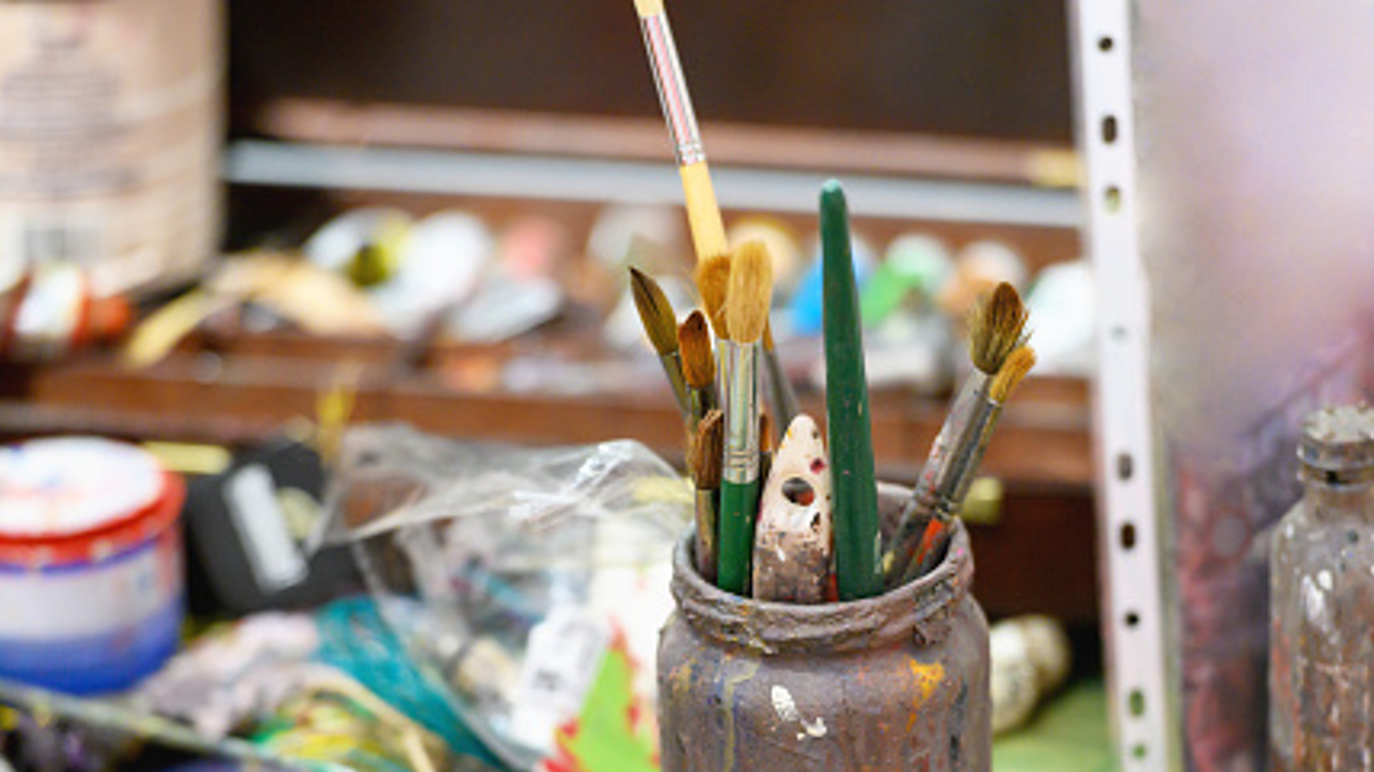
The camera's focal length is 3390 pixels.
Tell me the distance between the camera and the glass bottle at pixel 1343,629. Roughly is fine. The range from the camera to the glass bottle at pixel 1343,629 is 91 cm.
What's the distance between the paintbrush at pixel 847,408 and the plastic bag at pixel 526,594? Roughly is fine. The distance separating the paintbrush at pixel 847,408 and the plastic bag at pixel 526,594 is roughly 23 cm.
I'd like to know which is nearer the camera: the plastic bag at pixel 526,594 or the paintbrush at pixel 847,408. Weighing the plastic bag at pixel 526,594 against the paintbrush at pixel 847,408 for camera distance, the nearer is the paintbrush.
